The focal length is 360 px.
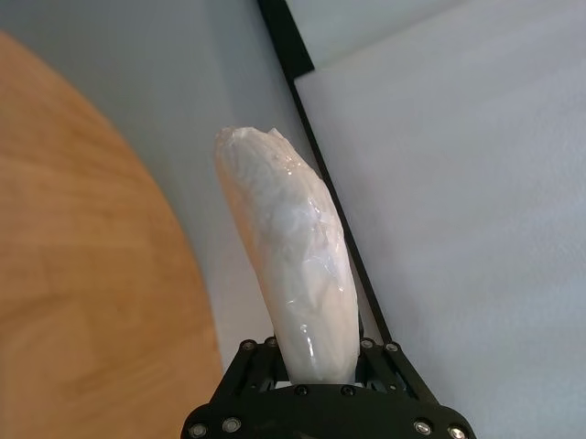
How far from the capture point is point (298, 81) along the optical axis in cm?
64.8

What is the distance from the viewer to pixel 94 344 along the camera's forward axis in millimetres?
336

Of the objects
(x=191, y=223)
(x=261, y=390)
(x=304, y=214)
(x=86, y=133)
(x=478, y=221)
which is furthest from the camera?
(x=191, y=223)

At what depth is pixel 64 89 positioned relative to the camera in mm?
435

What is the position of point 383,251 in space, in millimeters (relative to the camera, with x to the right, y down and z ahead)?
(125, 42, 502)

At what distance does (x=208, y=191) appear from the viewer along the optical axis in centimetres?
65.7

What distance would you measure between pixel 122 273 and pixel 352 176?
0.346 meters

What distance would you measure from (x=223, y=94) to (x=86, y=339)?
0.536 meters

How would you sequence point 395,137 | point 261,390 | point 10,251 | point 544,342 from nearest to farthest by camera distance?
point 261,390 → point 10,251 → point 544,342 → point 395,137

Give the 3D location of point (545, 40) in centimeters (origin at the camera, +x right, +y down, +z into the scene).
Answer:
(37.6, -27.0, 53.4)

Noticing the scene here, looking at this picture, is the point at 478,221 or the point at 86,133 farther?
the point at 478,221

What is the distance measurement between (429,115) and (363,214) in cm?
18.6

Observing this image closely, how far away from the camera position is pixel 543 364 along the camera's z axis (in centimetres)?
40.1

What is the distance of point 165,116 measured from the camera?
75.7 centimetres

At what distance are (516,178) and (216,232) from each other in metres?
0.460

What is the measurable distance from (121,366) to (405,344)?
0.328 meters

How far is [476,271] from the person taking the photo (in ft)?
1.492

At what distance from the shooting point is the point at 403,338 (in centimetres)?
45.7

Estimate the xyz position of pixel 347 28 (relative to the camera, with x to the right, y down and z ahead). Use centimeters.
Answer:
(10.1, -35.9, 66.7)

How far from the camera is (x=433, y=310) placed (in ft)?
1.498

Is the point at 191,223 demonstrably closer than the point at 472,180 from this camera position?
No

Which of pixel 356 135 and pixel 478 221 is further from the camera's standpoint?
pixel 356 135

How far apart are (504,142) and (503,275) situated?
0.189 meters
